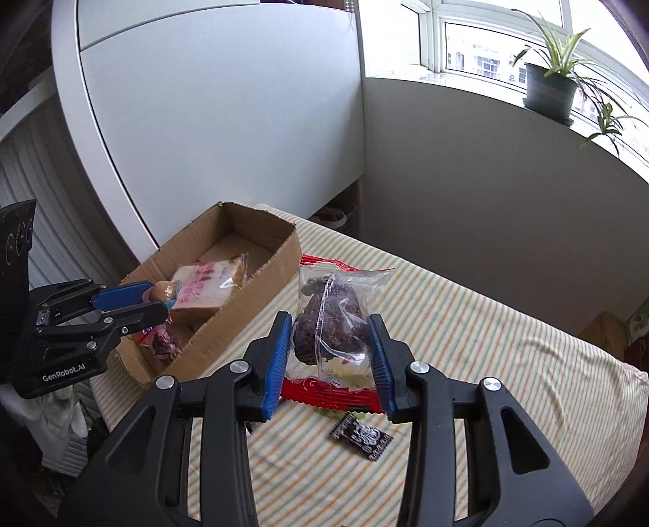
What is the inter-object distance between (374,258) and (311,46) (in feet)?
1.491

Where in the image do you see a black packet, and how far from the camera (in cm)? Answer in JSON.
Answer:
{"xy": [362, 436], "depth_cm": 17.6}

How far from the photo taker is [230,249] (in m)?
0.367

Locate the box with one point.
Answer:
[259, 259]

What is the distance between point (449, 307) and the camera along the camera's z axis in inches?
10.47

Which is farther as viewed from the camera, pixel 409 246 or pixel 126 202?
pixel 409 246

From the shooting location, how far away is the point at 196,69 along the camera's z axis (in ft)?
0.831

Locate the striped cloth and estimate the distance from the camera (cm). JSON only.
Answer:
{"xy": [486, 324], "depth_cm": 24.1}

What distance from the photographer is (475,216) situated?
23.59 inches

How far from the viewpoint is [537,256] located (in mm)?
515

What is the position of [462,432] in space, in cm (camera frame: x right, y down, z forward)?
(13.0, 16.7, 16.7)

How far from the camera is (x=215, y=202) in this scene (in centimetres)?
39.6

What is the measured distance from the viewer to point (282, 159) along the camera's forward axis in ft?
1.573

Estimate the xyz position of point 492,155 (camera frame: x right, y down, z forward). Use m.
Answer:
(0.402, -0.246, 0.468)

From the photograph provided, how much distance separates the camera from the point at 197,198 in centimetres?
36.5

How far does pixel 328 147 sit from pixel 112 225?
1.633 feet

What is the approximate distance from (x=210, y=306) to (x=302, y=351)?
189mm

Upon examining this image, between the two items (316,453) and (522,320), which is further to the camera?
(522,320)

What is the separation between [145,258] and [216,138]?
0.722ft

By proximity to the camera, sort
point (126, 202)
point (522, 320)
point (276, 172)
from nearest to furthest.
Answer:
point (522, 320), point (126, 202), point (276, 172)
